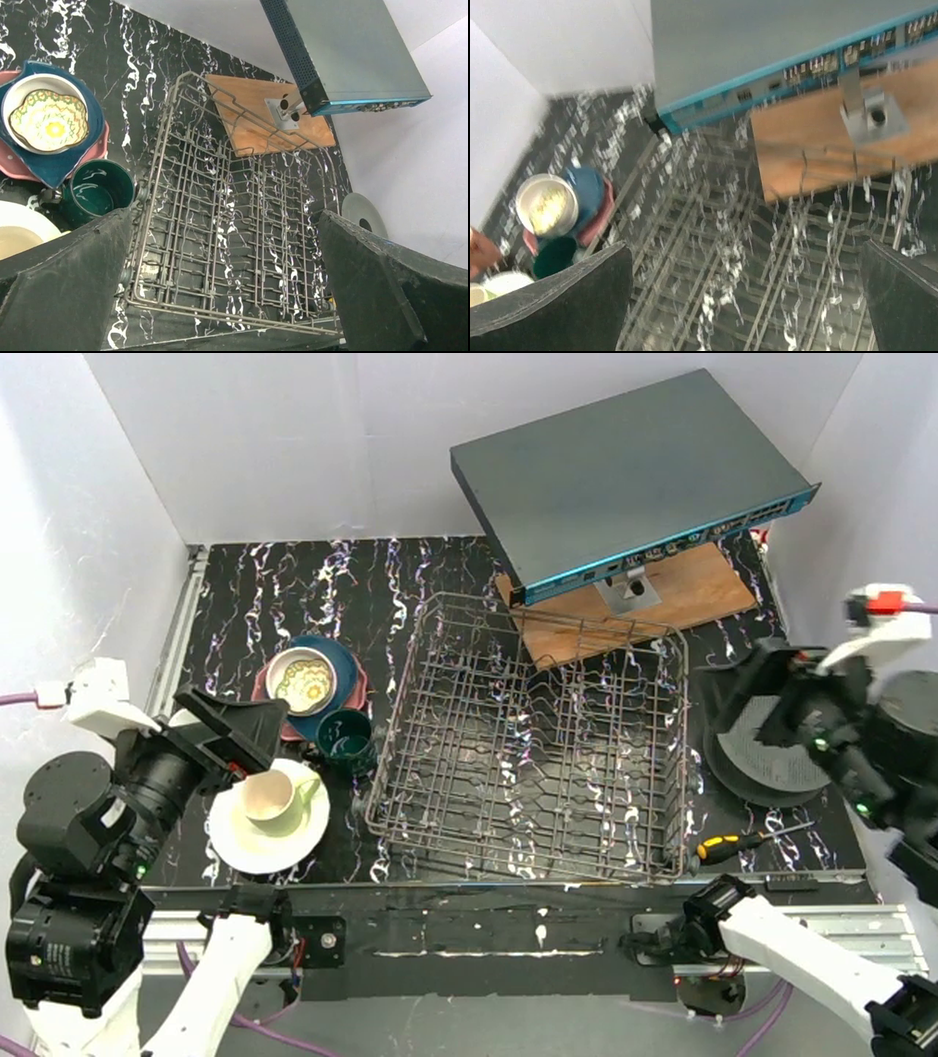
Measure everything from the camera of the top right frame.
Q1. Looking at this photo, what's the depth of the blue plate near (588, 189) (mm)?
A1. The blue plate near (588, 189) sits about 801 mm away.

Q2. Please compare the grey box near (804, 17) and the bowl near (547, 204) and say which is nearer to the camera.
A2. The grey box, by the look of it.

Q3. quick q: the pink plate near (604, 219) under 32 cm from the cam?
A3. no

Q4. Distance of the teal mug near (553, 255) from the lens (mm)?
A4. Depth: 723 mm.

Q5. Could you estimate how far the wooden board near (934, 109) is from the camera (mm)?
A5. Looks like 660 mm.

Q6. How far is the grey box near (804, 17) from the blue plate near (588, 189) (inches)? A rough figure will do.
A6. Roughly 21 in.

